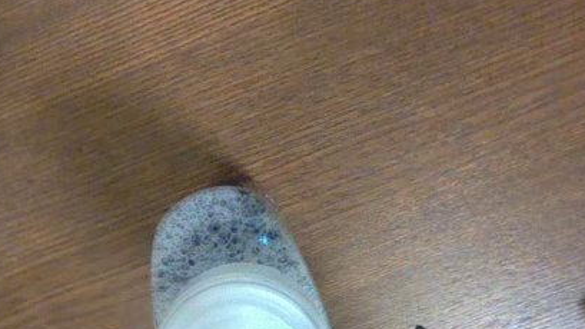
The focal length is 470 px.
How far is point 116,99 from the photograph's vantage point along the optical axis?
9.02 inches

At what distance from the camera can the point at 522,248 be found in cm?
23.9

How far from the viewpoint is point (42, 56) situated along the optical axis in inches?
8.95

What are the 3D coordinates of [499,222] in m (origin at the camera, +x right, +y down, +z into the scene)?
(0.102, 0.029, 0.239)

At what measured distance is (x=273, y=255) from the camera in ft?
0.45

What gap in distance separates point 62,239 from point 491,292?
0.716 feet

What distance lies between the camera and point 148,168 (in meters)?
0.23

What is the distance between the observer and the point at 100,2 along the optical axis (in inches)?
9.04

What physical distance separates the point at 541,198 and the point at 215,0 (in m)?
0.19

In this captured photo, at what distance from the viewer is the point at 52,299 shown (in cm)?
22.4

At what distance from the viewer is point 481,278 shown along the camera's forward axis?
237 millimetres

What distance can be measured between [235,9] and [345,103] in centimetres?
7.2

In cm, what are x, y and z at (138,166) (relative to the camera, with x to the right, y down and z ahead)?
(-7.8, 0.1, 22.9)

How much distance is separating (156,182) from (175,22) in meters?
0.08

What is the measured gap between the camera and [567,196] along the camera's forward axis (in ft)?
0.79

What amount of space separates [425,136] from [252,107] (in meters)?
0.09

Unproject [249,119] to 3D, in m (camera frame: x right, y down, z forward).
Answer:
(-0.022, -0.022, 0.233)

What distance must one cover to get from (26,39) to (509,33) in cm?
24.2
